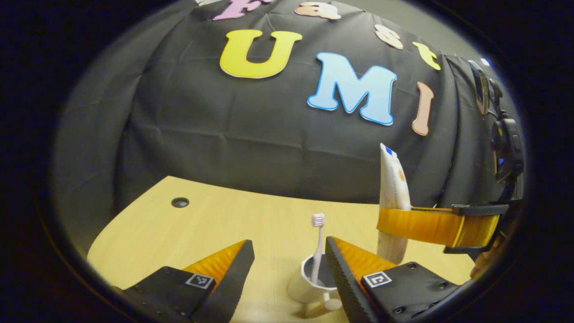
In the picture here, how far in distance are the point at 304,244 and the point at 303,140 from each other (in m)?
0.421

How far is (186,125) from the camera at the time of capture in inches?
21.79

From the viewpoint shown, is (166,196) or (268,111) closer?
(166,196)

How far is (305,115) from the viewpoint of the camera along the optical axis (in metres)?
0.585

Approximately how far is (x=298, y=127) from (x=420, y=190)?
75.1 cm

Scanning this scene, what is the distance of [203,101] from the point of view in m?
0.537

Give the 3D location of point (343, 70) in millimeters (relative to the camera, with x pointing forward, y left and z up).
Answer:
(541, -238, 439)

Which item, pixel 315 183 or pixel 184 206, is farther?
pixel 315 183

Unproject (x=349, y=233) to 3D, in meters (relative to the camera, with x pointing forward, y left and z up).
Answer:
(0.409, -0.189, -0.243)

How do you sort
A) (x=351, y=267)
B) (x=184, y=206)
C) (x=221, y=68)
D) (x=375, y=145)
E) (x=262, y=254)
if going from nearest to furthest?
(x=351, y=267) → (x=262, y=254) → (x=184, y=206) → (x=221, y=68) → (x=375, y=145)

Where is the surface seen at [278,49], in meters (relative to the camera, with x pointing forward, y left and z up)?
(0.506, 0.036, 0.532)

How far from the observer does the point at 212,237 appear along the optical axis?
1.004 feet

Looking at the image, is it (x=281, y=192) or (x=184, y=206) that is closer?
(x=184, y=206)

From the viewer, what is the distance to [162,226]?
27.8cm

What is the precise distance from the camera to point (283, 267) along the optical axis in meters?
0.263

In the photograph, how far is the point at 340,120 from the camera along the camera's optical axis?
60.0 centimetres

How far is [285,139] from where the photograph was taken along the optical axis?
604 millimetres

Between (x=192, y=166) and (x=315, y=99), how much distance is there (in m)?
0.594

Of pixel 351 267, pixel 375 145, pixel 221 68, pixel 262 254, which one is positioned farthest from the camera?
pixel 375 145

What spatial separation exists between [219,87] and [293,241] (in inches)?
25.70

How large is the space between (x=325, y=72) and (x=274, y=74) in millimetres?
207

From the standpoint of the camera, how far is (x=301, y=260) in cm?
28.8

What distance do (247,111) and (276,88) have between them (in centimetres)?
14.8
